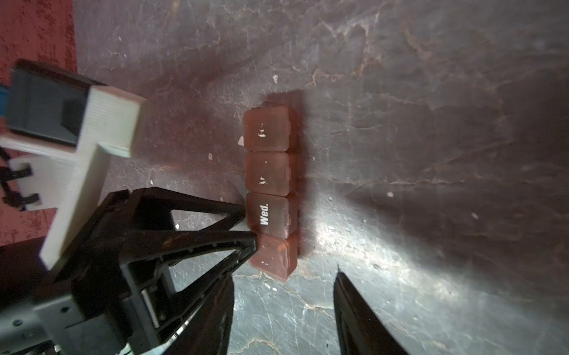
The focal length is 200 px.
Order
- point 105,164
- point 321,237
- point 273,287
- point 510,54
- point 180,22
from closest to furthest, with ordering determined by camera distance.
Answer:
point 510,54 < point 105,164 < point 321,237 < point 273,287 < point 180,22

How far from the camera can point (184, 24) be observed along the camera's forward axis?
0.213 m

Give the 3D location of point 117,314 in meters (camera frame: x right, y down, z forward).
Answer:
(-0.083, 0.067, 0.101)

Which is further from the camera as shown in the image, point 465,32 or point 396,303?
point 396,303

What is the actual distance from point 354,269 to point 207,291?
0.333ft

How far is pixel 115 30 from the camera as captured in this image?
31.0 cm

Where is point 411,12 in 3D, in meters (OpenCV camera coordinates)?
(0.069, -0.080, 0.106)

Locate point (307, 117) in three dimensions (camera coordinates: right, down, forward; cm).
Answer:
(1.9, -3.7, 14.5)

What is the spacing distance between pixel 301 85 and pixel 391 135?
0.069 meters

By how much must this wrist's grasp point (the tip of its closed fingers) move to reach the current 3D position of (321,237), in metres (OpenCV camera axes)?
(0.031, -0.005, 0.054)

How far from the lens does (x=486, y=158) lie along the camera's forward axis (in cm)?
9.6

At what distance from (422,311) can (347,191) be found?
7.7 centimetres

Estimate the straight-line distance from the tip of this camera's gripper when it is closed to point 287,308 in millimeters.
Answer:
100

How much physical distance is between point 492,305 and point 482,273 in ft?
0.050

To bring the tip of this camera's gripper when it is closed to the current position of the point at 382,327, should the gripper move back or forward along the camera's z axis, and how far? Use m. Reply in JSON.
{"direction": "back", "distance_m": 0.031}

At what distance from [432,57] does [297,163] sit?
0.094 metres

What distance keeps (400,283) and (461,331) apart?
3.3 cm

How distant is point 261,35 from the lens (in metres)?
0.160

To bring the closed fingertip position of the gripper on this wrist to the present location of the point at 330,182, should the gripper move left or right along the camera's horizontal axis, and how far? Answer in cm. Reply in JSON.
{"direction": "right", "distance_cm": 3.6}

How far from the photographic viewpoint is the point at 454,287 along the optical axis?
0.108 m

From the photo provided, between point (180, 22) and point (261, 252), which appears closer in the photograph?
point (261, 252)

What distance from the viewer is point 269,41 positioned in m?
0.157

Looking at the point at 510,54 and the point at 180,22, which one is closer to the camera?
the point at 510,54

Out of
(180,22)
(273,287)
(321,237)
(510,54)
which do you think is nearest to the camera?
(510,54)

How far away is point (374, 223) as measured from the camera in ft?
0.417

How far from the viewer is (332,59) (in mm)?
131

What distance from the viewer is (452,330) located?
0.110 meters
